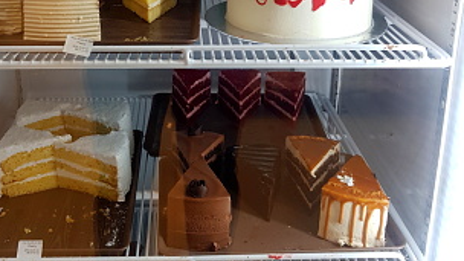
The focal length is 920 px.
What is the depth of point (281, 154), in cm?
144.0
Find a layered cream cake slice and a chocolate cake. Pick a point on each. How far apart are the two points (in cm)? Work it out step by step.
Layered cream cake slice: at (353, 206), depth ≈ 127.5 cm
Chocolate cake: at (199, 211), depth ≈ 129.5 cm
Difference in the image plane ≈ 21.3 cm
Depth difference = 129.5 − 127.5 = 2.0 cm
Straight-line distance = √(difference in the image plane² + depth difference²) = √(21.3² + 2.0²) = 21.4 cm
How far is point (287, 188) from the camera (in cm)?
139.4
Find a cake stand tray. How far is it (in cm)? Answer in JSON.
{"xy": [112, 29], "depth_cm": 129.7}
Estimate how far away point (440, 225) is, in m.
1.26
